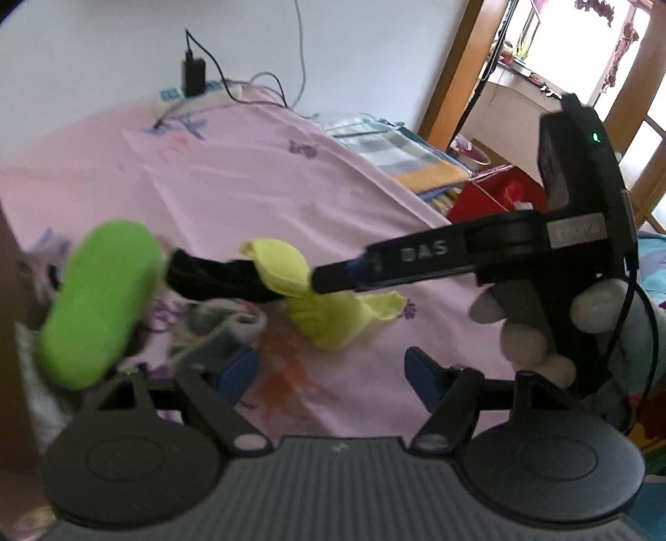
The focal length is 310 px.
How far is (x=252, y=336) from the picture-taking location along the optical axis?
0.187m

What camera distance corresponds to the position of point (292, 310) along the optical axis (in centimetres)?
22.8

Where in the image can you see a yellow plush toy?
(329, 300)

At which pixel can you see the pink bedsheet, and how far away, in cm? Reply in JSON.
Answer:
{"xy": [258, 174], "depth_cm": 35.6}

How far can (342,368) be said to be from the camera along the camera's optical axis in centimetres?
22.6

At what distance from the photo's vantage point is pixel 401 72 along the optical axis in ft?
3.093

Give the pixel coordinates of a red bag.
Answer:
(500, 195)

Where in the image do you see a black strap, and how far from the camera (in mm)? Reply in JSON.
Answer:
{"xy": [217, 277], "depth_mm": 208}

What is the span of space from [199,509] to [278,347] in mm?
189

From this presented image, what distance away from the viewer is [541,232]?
0.316ft

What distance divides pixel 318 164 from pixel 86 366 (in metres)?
0.361

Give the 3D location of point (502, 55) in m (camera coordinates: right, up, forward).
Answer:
(0.922, 1.278, 1.267)

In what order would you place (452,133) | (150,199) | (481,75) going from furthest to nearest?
1. (452,133)
2. (481,75)
3. (150,199)

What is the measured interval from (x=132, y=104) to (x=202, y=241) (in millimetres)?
454

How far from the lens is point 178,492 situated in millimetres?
40

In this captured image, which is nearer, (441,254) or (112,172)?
(441,254)

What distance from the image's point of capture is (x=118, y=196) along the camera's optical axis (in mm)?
281

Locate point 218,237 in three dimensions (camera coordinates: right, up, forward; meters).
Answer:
(-0.119, 0.038, 0.277)

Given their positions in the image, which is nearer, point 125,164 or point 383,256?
point 383,256

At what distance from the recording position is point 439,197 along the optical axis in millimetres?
622

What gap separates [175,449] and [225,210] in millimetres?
288
